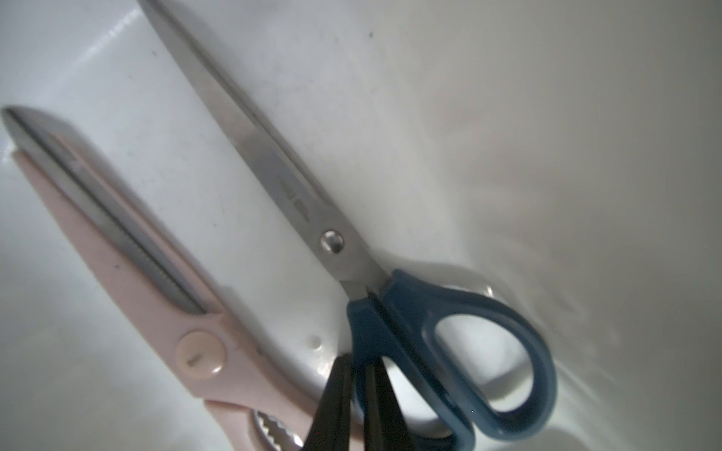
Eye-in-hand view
Please compute the straight-line distance between the dark blue scissors @ column 332, row 242 and the spot at pixel column 298, row 395.
1: 31 mm 2: 57 mm 3: 105 mm 4: 17 mm

2

Please compute the straight-line distance between the spot at pixel column 187, row 20 and the spot at pixel column 325, row 144.
1: 33 mm 2: 51 mm 3: 21 mm 4: 14 mm

2

Please compute the straight-line distance between the spot at pixel column 506, row 428 and the spot at pixel column 433, row 281.
1: 84 mm 2: 57 mm

2

Please compute the straight-line distance between the spot at pixel column 339, row 156 and the spot at pixel column 347, row 219. Roughly is fine.

19 mm.

The spot at pixel column 187, row 20 and the spot at pixel column 298, row 395: which one is nearer to the camera?
1: the spot at pixel column 298, row 395 2: the spot at pixel column 187, row 20

2

